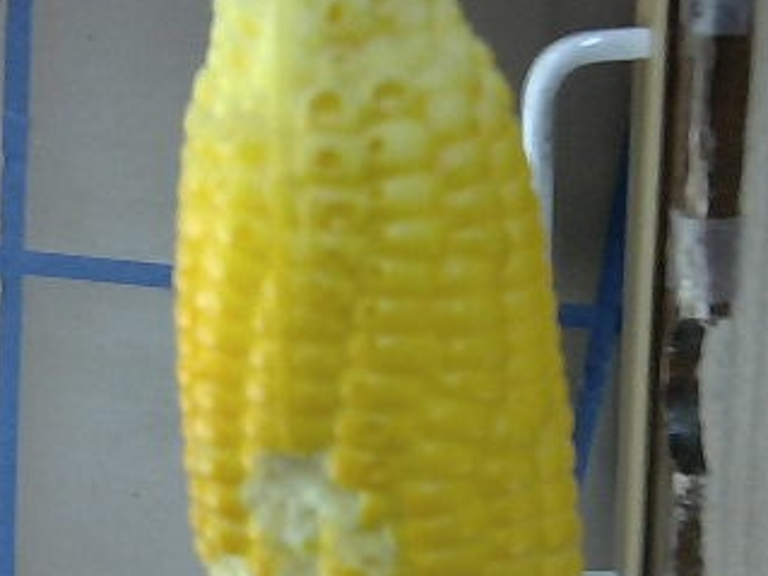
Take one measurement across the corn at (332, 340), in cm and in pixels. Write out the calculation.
Actual span ≈ 4.1 cm
Endpoints: (179, 353), (553, 322)
Apparent span = √((553 - 179)² + (353 - 322)²) = 375 px
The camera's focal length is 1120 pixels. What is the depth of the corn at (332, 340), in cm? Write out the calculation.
Depth = focal length · actual span / apparent span = 1120 · 4.1 / 375 = 12.2 cm
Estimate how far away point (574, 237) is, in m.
0.45
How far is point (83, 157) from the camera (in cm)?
44.4
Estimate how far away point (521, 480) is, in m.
0.12
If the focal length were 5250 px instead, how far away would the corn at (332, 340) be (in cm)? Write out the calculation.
Depth = focal length · actual span / apparent span = 5250 · 4.1 / 375 = 57.4 cm
